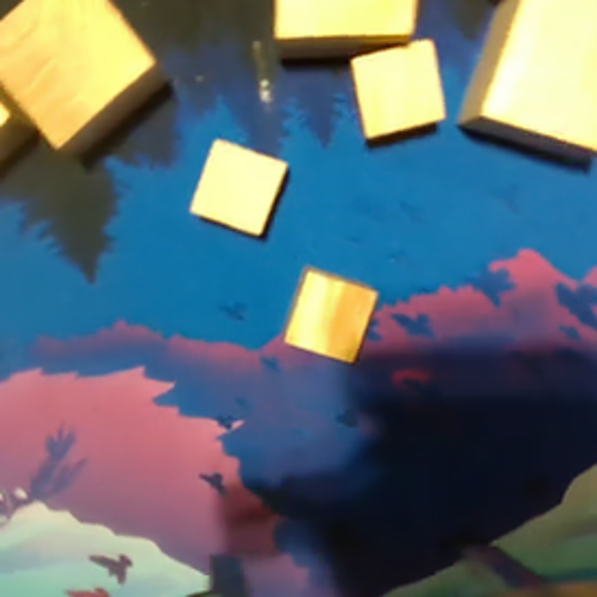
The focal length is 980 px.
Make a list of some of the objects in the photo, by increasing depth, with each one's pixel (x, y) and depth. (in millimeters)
1. wooden cube: [399, 90]; 372 mm
2. wooden cube: [238, 188]; 383 mm
3. wooden cube: [330, 314]; 388 mm

